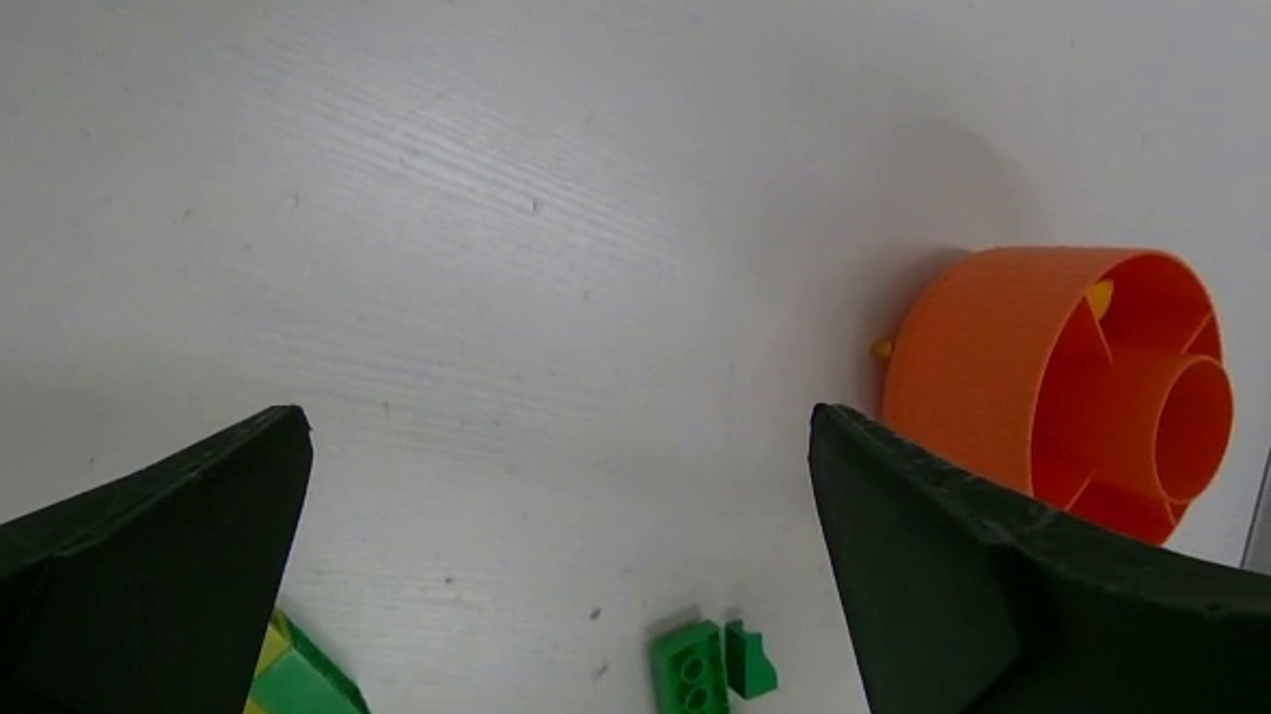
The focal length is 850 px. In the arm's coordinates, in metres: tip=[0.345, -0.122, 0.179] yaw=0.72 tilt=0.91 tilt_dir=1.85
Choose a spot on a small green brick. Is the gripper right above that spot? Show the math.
Small green brick: pixel (689, 654)
Spot straight below the gripper: (342, 340)
Error right in the image ~ 0.145 m
Error up in the image ~ -0.147 m
Image right, in the arm's axes = (cos(yaw), sin(yaw)) = (cos(0.72), sin(0.72)) = (0.752, 0.659)
Image up, in the arm's axes = (-sin(yaw), cos(yaw)) = (-0.659, 0.752)
Move = error right * image right + error up * image up = 0.145 * (0.752, 0.659) + (-0.147) * (-0.659, 0.752) = (0.206, -0.015) m
Goal = tip + move = (0.345, -0.122) + (0.206, -0.015) = (0.551, -0.137) m
Distance to move = sqrt(0.206**2 + (-0.015)**2) = 0.207 m
Lined up (within 0.02 m)? 0.207 >= 0.02, so no
